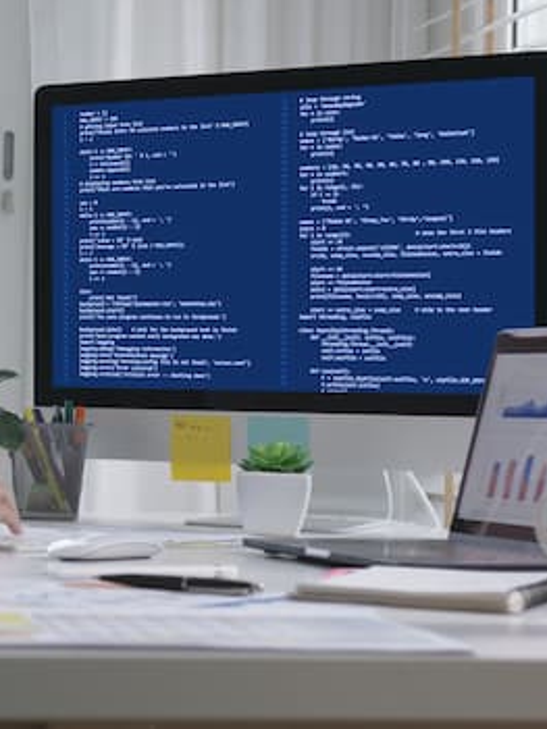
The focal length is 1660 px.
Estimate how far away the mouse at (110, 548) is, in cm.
145.9
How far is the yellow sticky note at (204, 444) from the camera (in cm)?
197.1
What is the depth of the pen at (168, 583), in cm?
117.7
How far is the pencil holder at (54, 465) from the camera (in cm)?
196.5
